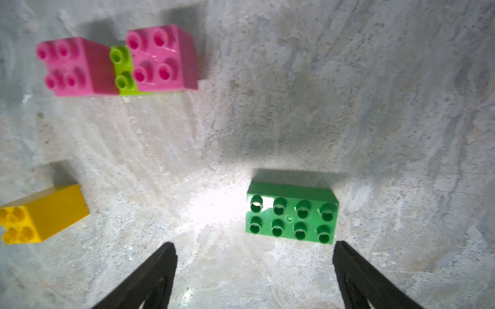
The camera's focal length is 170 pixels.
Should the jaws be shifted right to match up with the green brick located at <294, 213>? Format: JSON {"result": true}
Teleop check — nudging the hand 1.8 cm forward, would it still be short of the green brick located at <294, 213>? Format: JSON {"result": true}
